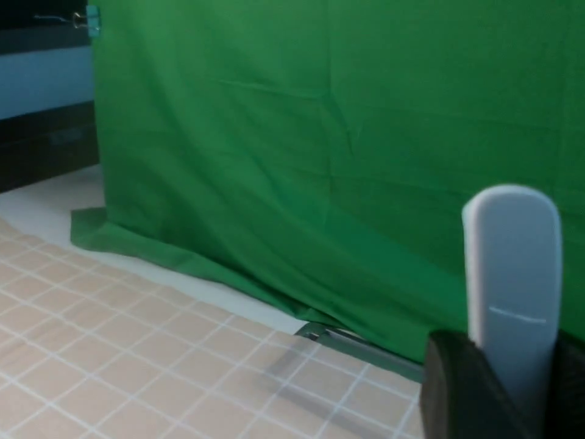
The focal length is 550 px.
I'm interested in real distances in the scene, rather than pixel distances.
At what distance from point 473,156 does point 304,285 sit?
8.18 inches

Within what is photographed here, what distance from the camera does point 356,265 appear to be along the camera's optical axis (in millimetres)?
497

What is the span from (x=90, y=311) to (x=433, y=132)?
0.365m

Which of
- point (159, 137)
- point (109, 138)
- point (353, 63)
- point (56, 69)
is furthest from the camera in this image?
point (56, 69)

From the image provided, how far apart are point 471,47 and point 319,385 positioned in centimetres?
28.1

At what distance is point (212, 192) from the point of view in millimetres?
576

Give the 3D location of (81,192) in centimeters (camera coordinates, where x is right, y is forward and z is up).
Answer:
(-31.0, 81.8, 4.0)

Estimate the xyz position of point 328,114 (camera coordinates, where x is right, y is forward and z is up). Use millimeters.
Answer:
(30, 469, 89)

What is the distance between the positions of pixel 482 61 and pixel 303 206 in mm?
201

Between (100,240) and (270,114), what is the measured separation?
10.92 inches

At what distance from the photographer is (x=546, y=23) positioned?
356 millimetres

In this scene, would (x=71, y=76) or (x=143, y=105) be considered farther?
(x=71, y=76)

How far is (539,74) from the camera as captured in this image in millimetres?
370

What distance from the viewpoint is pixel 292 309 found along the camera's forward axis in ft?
1.789

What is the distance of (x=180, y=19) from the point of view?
1.715 feet

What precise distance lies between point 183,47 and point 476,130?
11.31 inches

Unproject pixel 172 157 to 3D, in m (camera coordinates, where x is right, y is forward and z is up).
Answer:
(-0.128, 0.591, 0.066)

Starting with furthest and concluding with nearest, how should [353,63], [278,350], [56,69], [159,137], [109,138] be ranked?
[56,69] > [109,138] > [159,137] > [278,350] > [353,63]

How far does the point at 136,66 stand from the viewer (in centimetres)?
57.0

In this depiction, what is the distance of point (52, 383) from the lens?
44.9 centimetres

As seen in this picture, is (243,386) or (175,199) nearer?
(243,386)

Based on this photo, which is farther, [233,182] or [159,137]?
[159,137]

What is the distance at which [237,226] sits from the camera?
1.864ft
